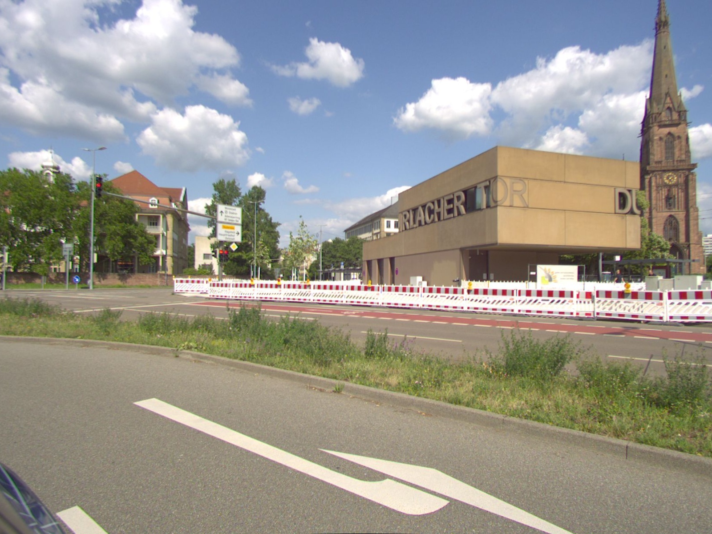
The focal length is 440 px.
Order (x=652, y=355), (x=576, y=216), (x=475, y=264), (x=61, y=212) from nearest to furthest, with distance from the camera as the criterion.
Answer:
(x=652, y=355) → (x=576, y=216) → (x=475, y=264) → (x=61, y=212)

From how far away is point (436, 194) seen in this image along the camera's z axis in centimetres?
2738

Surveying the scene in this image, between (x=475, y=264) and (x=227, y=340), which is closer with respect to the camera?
(x=227, y=340)

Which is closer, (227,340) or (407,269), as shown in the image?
(227,340)

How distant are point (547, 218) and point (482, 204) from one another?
10.7 ft

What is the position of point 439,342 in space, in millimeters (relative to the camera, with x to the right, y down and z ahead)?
(1967, 1707, 10304)

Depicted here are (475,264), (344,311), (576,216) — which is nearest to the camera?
(344,311)

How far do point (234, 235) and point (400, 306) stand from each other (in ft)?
48.3

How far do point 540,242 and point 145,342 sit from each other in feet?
62.1

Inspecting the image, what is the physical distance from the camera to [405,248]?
3219 centimetres

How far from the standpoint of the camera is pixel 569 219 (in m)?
22.5

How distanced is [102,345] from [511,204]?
60.5ft

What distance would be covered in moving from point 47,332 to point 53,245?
241 feet

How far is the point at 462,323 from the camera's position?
1415 cm

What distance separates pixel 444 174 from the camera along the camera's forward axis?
26.6 m

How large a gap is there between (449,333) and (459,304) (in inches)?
432

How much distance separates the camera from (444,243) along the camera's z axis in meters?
26.4

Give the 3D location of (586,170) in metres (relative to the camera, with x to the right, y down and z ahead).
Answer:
(12.10, -4.93, 22.94)

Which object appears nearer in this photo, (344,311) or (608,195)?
(344,311)

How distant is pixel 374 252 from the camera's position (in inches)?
1525

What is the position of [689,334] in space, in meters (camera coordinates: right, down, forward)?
(8.50, 1.66, 11.11)

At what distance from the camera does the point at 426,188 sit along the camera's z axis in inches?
1144

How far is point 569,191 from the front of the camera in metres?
22.5
